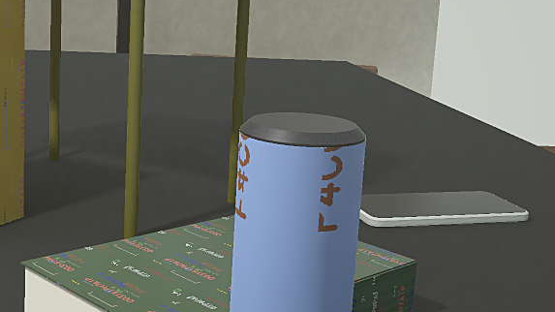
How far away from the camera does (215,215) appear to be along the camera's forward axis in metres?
0.695

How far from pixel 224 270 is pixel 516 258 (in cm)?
25.9

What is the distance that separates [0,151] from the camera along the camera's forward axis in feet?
2.042

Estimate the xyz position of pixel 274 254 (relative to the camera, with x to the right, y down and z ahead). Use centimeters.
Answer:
(-0.1, 4.0, 35.8)

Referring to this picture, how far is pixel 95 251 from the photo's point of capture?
1.618 feet

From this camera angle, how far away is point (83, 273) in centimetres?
45.9

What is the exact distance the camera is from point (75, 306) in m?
0.439

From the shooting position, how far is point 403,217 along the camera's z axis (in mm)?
695

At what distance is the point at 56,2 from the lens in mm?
803

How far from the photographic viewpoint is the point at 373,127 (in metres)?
1.111

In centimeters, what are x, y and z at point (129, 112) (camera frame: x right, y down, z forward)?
(-10.2, -3.0, 60.5)

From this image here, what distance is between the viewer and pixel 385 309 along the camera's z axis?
1.644 feet

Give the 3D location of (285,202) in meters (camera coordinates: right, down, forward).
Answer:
(0.003, 0.019, 0.352)
